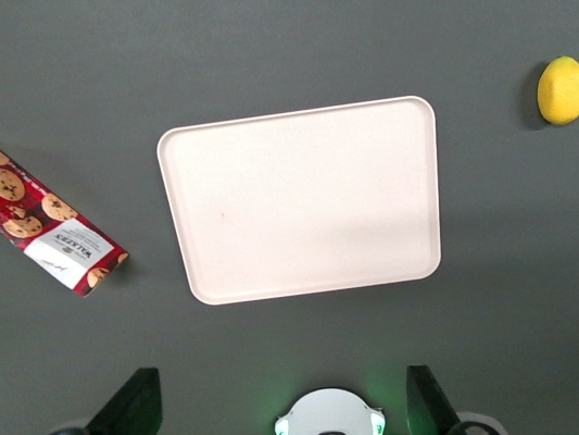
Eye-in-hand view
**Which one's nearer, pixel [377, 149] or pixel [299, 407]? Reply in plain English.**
I'd say pixel [377, 149].

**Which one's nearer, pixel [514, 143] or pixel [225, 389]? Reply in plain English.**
I'd say pixel [514, 143].

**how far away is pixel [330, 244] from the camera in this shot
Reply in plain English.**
Looks like 593 millimeters.

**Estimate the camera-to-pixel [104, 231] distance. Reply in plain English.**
Its depth is about 595 millimeters.

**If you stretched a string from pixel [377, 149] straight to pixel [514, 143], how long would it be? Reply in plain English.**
Somewhere around 182 millimeters.

